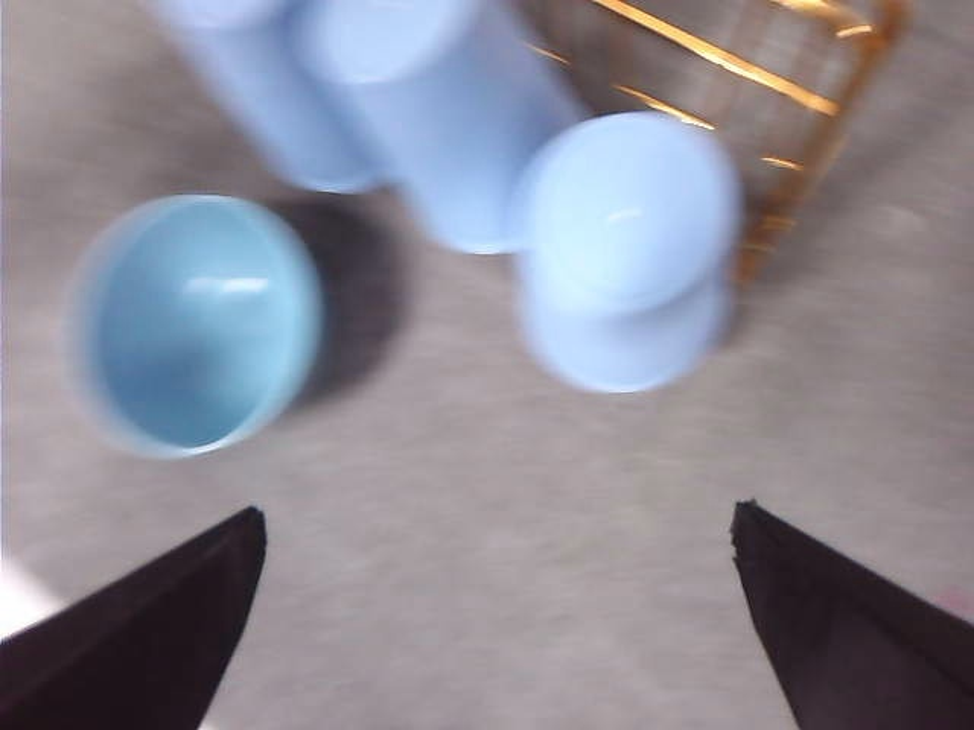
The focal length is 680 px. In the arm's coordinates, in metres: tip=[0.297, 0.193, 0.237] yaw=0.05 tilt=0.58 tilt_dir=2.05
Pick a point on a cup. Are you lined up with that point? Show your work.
Cup: pixel (458, 102)
Where the gripper would land: (613, 491)
Gap right in the picture ≈ -0.035 m
Gap up in the picture ≈ 0.127 m
Picture right, in the arm's axes = (cos(yaw), sin(yaw)) = (cos(0.05), sin(0.05)) = (0.999, 0.050)
Picture up, in the arm's axes = (-sin(yaw), cos(yaw)) = (-0.050, 0.999)
Move = gap right * picture right + gap up * picture up = -0.035 * (0.999, 0.050) + 0.127 * (-0.050, 0.999) = (-0.041, 0.125) m
Goal = tip + move = (0.297, 0.193) + (-0.041, 0.125) = (0.256, 0.318) m
Length of the move = sqrt((-0.041)^2 + 0.125^2) = 0.132 m
Lined up (within 0.02 m)? 0.132 >= 0.02, so no
